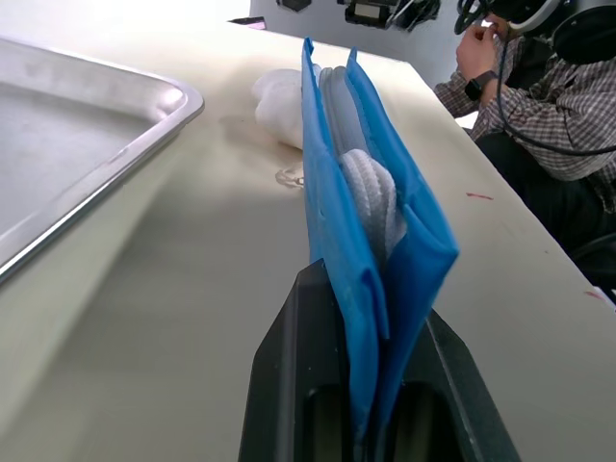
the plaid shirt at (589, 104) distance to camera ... 68.8 cm
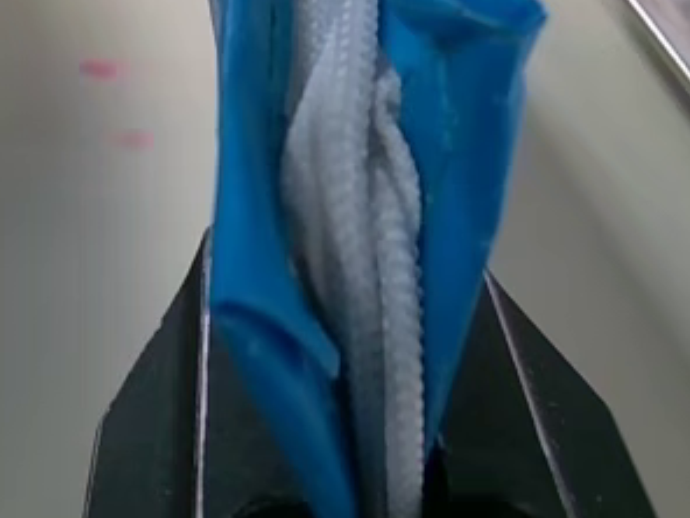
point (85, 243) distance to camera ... 17.5 cm
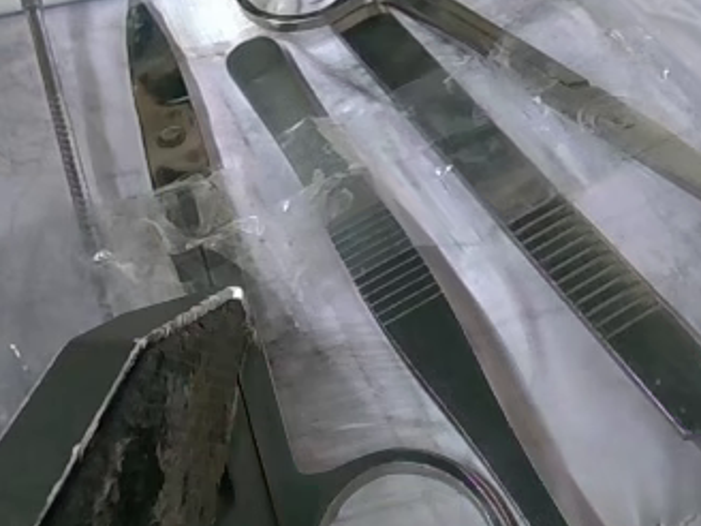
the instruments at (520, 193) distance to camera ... 11.3 cm
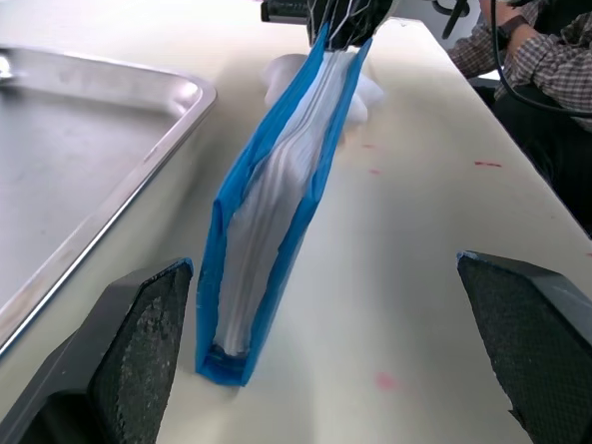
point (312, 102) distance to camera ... 15.2 cm
